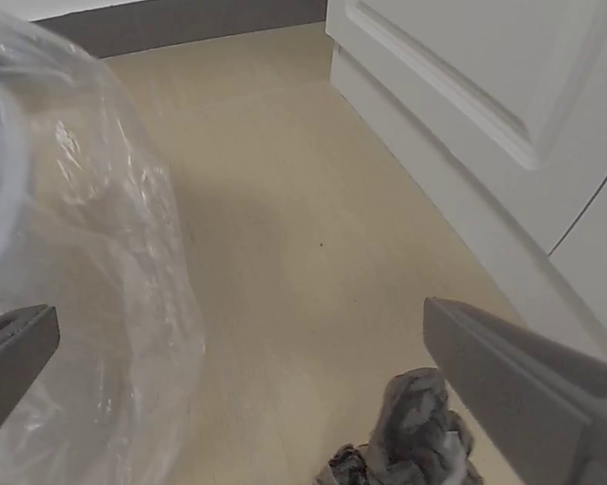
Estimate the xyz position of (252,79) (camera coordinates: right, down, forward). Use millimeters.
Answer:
(-75, -248, 573)

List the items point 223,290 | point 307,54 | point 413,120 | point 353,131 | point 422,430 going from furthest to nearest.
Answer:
point 307,54 → point 353,131 → point 413,120 → point 223,290 → point 422,430

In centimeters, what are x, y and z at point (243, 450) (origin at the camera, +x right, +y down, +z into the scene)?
(-4.0, 15.8, 29.8)

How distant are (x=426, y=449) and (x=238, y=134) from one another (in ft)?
1.374

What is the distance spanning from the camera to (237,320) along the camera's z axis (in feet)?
1.171

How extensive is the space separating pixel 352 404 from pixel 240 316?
0.118m

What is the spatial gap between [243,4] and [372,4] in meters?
0.325

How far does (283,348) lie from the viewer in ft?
1.140

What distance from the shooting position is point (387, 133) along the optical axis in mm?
487

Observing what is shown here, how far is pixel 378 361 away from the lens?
13.71 inches

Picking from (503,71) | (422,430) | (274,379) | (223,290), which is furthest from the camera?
(223,290)

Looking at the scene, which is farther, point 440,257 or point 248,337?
point 440,257

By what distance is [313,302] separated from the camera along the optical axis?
374mm

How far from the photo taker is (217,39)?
64.1 centimetres

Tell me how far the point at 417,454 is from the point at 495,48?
0.278 metres

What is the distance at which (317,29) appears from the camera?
2.251ft

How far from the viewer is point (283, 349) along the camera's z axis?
1.138 feet

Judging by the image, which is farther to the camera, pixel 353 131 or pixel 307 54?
pixel 307 54

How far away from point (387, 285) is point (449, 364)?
11.62 inches

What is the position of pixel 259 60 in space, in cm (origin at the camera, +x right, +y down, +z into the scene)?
(-6.8, -29.8, 60.6)

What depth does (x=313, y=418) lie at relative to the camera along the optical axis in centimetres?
31.7

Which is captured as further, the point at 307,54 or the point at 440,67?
the point at 307,54

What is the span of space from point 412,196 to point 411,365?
19.3cm
